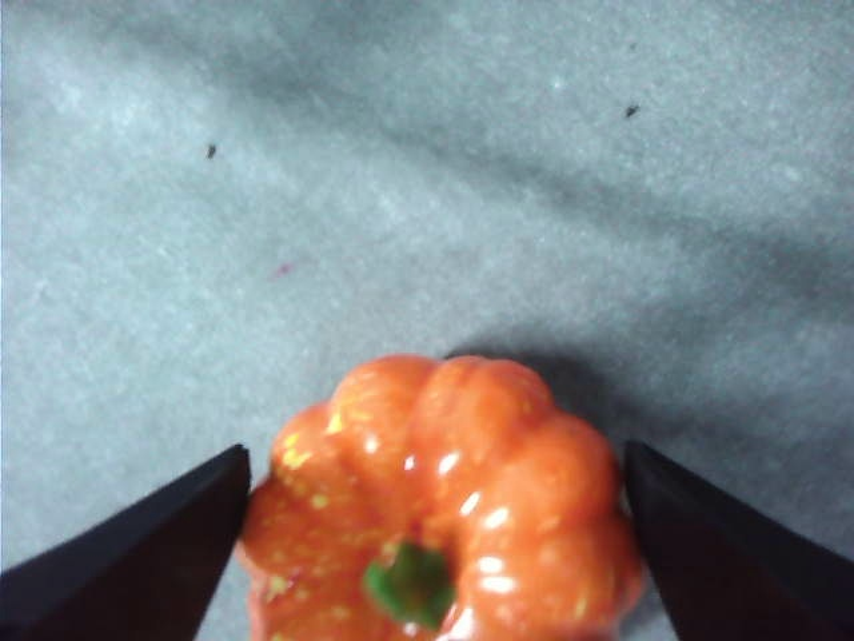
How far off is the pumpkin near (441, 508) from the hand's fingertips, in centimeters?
The gap between the jaw tips and the pumpkin near (441, 508) is about 2.8 centimetres.
